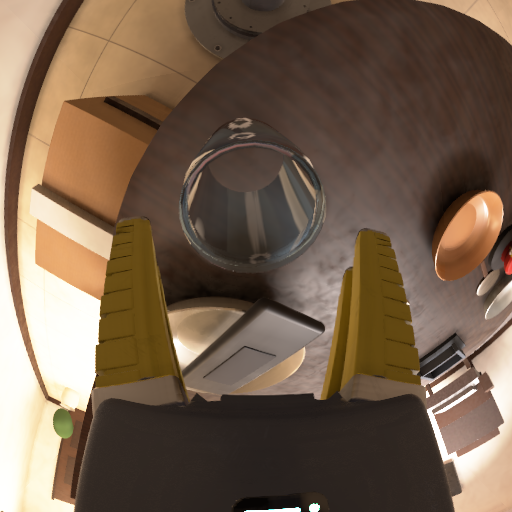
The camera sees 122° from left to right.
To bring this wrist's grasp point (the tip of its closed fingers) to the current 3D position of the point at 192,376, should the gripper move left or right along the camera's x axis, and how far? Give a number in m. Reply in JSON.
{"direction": "left", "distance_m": 0.093}

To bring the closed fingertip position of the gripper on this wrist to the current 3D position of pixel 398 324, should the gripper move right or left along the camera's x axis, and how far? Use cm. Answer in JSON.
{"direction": "right", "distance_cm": 5.2}

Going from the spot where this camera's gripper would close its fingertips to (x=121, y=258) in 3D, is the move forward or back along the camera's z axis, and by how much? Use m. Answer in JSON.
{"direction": "back", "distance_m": 0.053}

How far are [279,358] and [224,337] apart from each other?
0.084 meters

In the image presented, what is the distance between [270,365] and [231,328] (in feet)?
0.312

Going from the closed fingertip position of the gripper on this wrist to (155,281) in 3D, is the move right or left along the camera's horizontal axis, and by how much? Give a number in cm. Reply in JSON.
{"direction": "left", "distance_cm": 3.8}

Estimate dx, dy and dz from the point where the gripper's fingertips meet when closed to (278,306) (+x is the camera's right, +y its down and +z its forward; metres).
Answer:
(0.024, 0.055, 0.097)

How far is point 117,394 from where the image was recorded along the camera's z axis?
0.047m

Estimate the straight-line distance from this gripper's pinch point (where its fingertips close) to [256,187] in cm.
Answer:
10.6

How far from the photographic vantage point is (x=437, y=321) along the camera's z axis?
16.85 inches

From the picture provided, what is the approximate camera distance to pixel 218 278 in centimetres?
29.8

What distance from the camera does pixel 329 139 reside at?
0.205 meters

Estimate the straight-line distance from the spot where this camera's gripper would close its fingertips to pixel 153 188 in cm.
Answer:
14.3

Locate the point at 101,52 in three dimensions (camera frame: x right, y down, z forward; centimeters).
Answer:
(-62.1, -81.8, 57.7)

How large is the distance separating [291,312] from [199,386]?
0.715ft

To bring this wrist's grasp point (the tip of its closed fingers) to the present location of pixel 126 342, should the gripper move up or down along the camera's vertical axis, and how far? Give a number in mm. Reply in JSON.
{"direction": "down", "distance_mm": 29}

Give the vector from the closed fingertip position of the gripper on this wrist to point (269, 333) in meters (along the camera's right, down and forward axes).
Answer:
(0.016, 0.090, 0.114)

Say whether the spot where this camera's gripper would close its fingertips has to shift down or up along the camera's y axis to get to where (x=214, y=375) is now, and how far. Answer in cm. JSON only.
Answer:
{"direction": "down", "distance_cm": 17.4}

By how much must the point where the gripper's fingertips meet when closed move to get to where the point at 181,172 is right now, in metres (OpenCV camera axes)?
(-0.071, -0.077, 0.069)

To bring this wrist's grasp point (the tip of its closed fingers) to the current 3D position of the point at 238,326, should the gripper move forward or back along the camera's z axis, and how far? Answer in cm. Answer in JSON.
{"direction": "forward", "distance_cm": 10.8}
